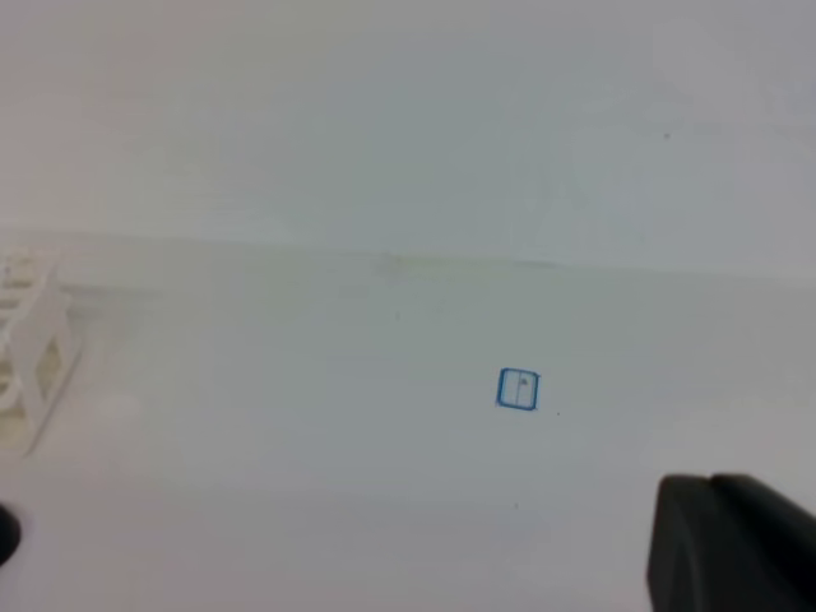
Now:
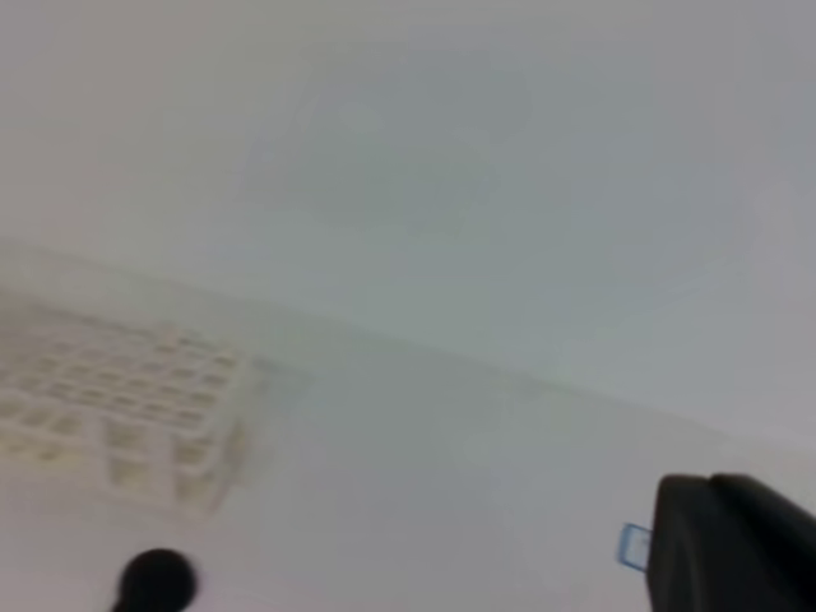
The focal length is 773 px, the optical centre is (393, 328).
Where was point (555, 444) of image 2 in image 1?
[416, 309]
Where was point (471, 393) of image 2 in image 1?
[319, 277]
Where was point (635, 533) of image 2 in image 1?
[511, 375]
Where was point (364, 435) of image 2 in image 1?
[204, 339]
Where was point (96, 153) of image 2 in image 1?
out of view
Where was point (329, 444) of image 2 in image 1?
[164, 355]
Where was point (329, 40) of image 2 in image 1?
out of view
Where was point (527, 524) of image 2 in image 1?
[398, 391]
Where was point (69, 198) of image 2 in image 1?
out of view
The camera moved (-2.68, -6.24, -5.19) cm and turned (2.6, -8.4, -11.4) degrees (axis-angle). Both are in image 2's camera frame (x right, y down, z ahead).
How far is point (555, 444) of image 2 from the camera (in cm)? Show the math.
Match in image 1: (416, 309)
Lens distortion: small
With the camera's turn undone = (416, 309) rotated by (-2.6, 8.4, 11.4) degrees = (530, 360)
Parallax in y = 360 − 444 = -84 px
Pixels from centre = 360 − 328 = 32 px
Depth = (focal length × move down − pixels from centre × move ahead) / parallax = (773 × (-6.24) − 32 × (-5.19)) / (-84) = (-4823.52 − (-166.08)) / (-84) = -4657.44 / (-84) = 55.4 cm
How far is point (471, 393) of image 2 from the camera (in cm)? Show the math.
Match in image 1: (319, 277)
Lens distortion: small
With the camera's turn undone = (319, 277) rotated by (-2.6, 8.4, 11.4) degrees = (440, 310)
Parallax in y = 310 − 393 = -83 px
Pixels from centre = 310 − 328 = -18 px
Depth = (focal length × move down − pixels from centre × move ahead) / parallax = (773 × (-6.24) − (-18) × (-5.19)) / (-83) = (-4823.52 − 93.42) / (-83) = -4916.94 / (-83) = 59.2 cm
